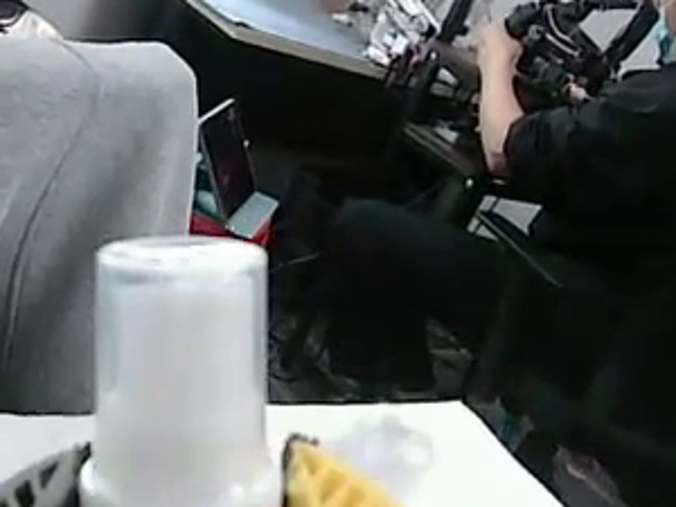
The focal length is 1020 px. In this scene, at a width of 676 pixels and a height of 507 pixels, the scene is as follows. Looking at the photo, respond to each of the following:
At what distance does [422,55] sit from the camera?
2.583 m

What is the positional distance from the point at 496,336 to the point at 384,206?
0.372 m

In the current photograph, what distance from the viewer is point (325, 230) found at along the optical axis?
2.388 m

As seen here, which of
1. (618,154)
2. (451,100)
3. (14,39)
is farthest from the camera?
(451,100)

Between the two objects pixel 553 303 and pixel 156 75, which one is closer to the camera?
pixel 156 75

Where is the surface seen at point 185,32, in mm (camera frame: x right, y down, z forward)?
(-370, -540, 2467)

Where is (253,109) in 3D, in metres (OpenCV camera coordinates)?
(-0.204, -0.350, 2.463)

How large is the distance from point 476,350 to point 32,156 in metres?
1.719

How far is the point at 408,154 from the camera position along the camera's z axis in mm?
2606

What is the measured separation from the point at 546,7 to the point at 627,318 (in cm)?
76.3

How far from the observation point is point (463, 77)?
253.2 centimetres

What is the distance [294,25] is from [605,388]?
1.068m

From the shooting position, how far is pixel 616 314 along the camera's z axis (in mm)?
2040

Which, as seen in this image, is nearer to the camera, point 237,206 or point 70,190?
point 70,190

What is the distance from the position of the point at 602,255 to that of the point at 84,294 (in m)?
1.600

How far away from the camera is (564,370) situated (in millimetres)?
2138

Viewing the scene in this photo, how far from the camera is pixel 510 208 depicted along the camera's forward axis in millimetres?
2279

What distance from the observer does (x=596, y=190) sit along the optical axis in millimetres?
2002

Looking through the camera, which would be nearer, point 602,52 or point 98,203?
point 98,203

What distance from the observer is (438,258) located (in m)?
2.159

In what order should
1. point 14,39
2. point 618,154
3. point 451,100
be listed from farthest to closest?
point 451,100, point 618,154, point 14,39

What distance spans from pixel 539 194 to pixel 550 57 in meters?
0.374

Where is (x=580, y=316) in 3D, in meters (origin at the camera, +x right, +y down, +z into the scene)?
(0.467, 0.123, 2.062)
